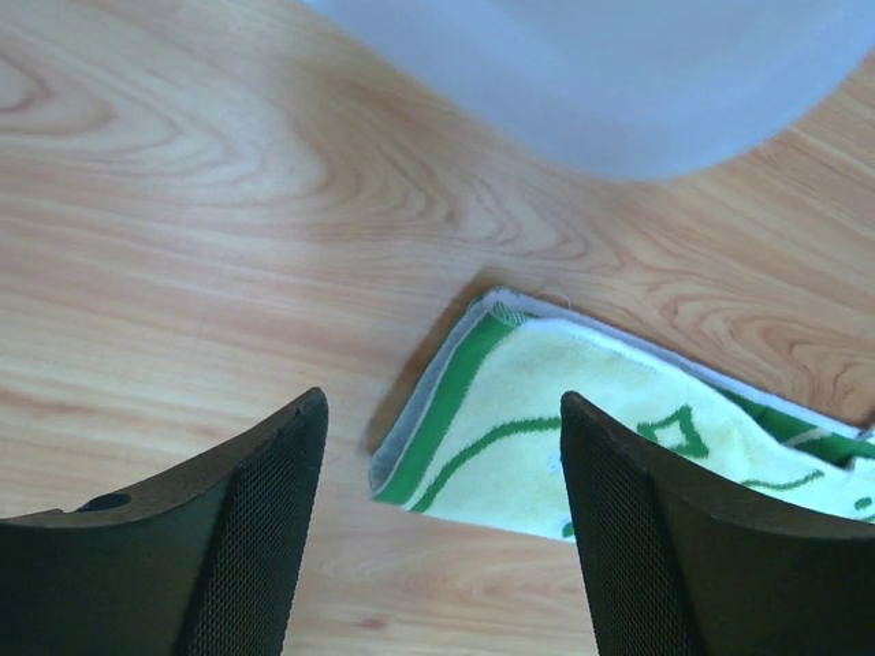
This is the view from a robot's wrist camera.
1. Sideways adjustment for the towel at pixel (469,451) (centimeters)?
1.1 right
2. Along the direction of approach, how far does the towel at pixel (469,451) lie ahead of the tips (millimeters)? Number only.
36
